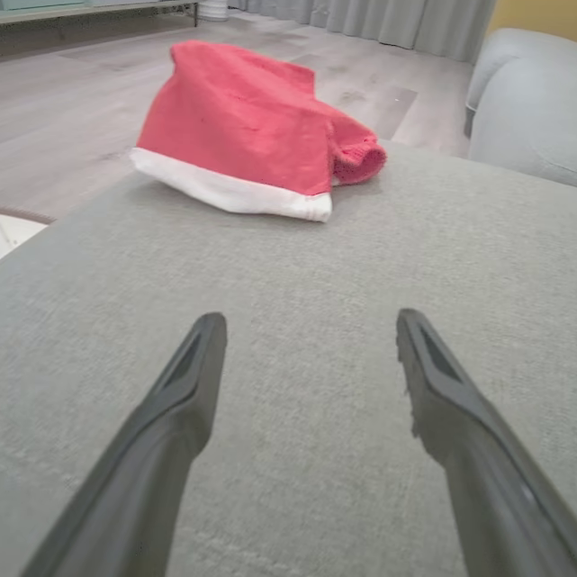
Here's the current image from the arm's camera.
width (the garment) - 17.5 centimeters
